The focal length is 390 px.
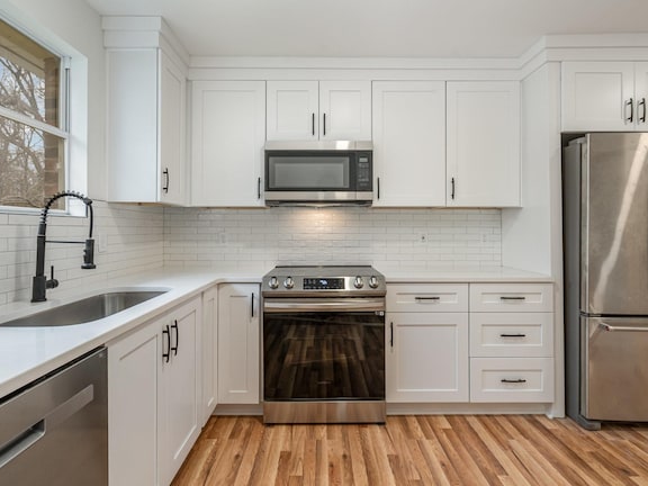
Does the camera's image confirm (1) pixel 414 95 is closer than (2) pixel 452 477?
No

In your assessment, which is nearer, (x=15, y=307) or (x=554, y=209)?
(x=15, y=307)

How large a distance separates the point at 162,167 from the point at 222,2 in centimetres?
101

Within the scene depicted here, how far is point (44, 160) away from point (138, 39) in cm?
94

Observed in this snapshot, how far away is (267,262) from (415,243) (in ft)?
4.03

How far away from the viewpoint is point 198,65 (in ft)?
9.30

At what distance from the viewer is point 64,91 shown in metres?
2.15

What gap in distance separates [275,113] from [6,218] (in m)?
1.78

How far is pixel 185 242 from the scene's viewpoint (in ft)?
10.4

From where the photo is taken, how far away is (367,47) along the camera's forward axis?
2699mm

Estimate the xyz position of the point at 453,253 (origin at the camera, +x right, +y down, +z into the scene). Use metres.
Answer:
(1.07, 0.09, 3.20)

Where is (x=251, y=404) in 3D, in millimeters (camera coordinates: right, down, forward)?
(-486, 1079, 2596)

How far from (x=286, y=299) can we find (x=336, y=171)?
0.96 meters

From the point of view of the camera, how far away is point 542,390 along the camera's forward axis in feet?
8.40

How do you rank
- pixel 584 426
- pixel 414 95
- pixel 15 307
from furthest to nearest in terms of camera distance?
1. pixel 414 95
2. pixel 584 426
3. pixel 15 307

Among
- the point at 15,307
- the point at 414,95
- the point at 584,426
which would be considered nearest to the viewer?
the point at 15,307

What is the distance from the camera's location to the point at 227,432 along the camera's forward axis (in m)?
2.40

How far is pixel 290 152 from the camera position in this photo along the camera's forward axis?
272 cm

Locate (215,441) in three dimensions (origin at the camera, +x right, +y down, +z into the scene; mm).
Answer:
(-639, 1168, 2283)

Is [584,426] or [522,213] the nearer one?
[584,426]

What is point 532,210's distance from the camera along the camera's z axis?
108 inches

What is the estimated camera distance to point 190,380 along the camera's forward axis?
2.03 m

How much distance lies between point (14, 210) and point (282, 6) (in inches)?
68.2
